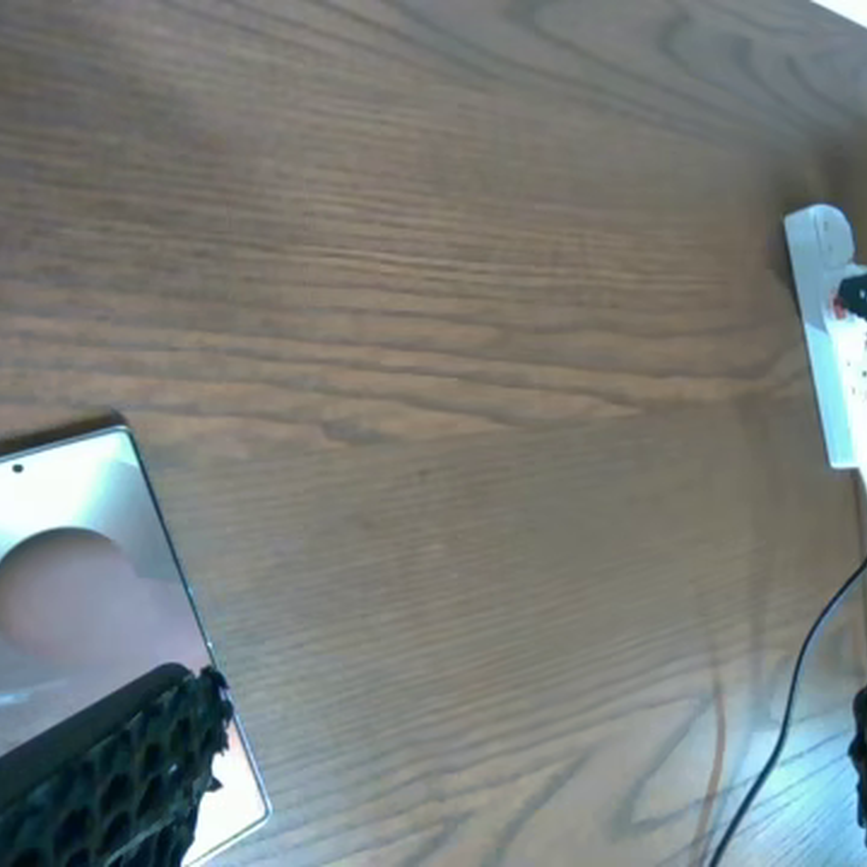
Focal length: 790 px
(1) If we only count the gripper's forward direction, how far is the phone at [30, 531] from the fingertips in millimeters?
Solution: About 155mm.
(2) is the phone at [30, 531] left of the jaws
Answer yes or no.
Solution: Yes.
